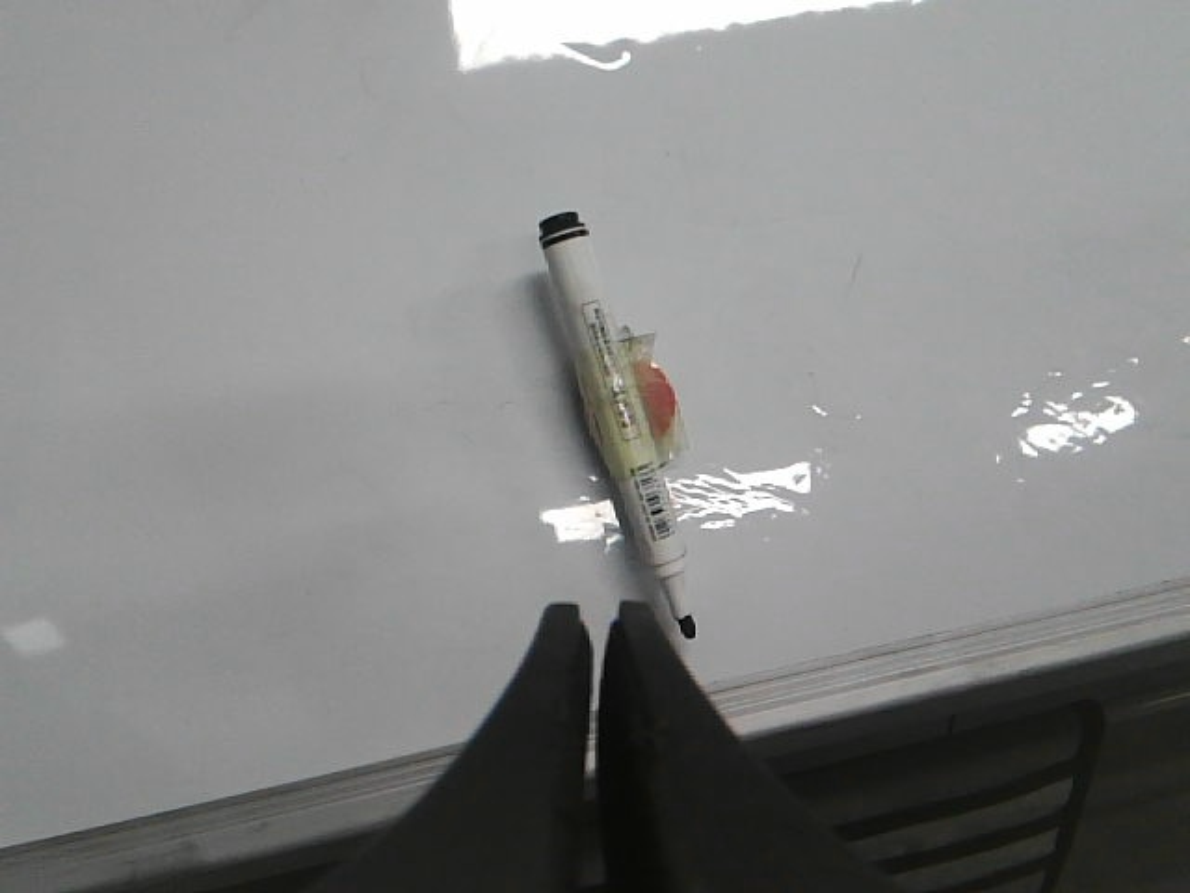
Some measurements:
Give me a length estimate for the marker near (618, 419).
13.3 cm
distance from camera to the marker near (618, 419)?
28.1 cm
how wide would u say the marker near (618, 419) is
1.8 cm
